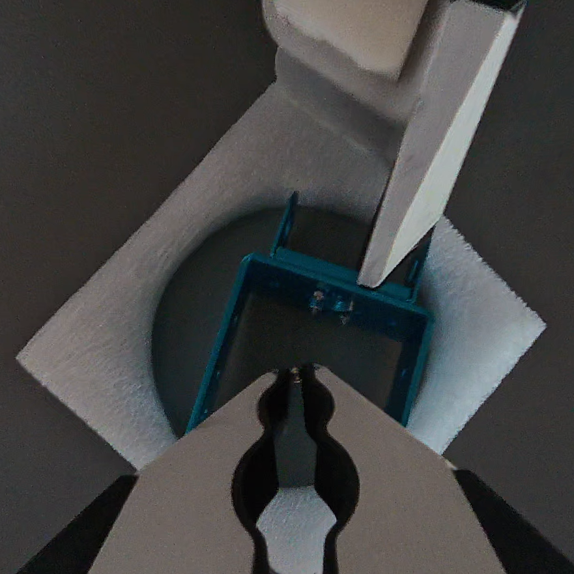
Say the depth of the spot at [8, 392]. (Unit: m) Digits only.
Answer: 0.156
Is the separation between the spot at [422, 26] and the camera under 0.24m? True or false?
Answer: true
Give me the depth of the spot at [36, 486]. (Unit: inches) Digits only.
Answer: 5.9
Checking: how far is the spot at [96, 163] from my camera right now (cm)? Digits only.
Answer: 17.8
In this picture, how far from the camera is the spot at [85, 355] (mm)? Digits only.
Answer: 161
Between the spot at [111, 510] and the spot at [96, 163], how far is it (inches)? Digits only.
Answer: 4.9
